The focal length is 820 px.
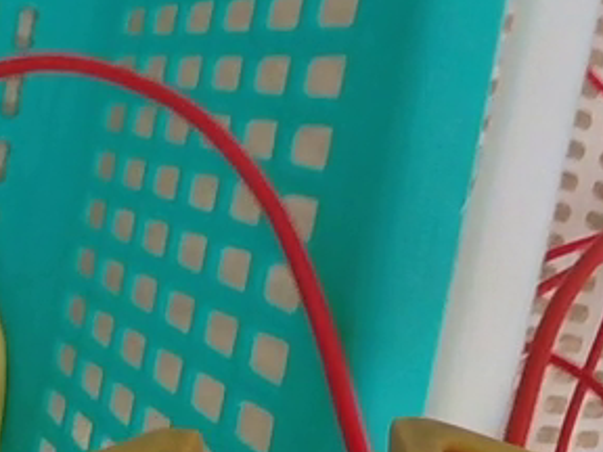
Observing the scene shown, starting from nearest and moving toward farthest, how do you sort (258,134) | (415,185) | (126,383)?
(415,185)
(258,134)
(126,383)

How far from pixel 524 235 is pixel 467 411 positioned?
25 mm

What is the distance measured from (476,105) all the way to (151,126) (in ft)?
0.245

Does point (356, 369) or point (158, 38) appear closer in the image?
point (356, 369)

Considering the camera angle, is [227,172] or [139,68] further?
[139,68]

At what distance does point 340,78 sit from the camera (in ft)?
0.381

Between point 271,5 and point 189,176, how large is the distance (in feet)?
0.114

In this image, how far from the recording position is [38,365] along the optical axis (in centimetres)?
18.4

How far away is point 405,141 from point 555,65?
0.026 m

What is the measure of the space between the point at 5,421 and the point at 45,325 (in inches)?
0.95

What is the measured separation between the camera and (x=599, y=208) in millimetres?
251

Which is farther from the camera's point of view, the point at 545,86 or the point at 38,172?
the point at 38,172

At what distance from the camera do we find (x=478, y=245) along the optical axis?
11.2 cm

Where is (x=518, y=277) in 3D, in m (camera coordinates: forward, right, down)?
(0.116, 0.030, 0.007)

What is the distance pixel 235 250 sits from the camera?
133 mm

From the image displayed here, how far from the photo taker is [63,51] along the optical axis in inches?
7.13

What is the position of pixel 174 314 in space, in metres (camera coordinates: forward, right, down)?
(0.145, -0.022, 0.015)

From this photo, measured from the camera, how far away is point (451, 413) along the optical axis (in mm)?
113

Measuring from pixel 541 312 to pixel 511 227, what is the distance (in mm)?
141

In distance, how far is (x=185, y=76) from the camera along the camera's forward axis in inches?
6.01

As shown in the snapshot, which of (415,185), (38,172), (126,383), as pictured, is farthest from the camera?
(38,172)

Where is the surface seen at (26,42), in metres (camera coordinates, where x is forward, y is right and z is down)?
(0.180, -0.062, -0.041)

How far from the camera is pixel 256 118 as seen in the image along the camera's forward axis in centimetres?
13.2
